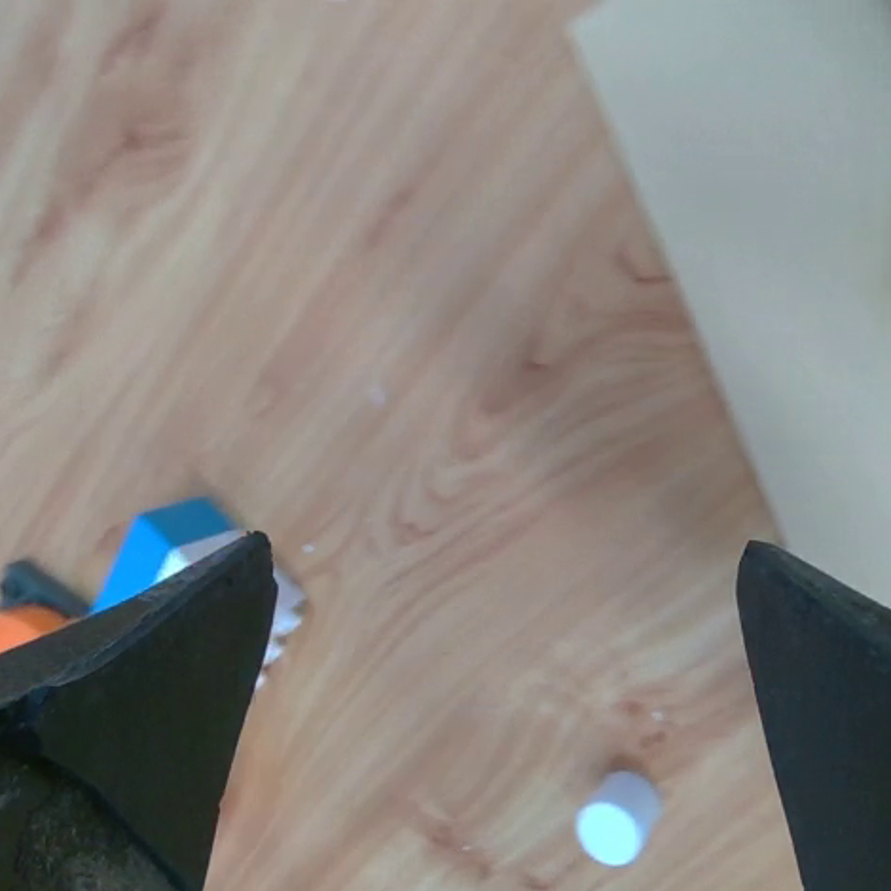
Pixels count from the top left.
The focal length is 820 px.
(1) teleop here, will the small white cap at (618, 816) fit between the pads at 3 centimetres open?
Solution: Yes
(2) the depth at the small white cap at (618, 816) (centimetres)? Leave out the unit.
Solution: 23.7
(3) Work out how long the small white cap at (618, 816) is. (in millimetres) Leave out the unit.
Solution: 27
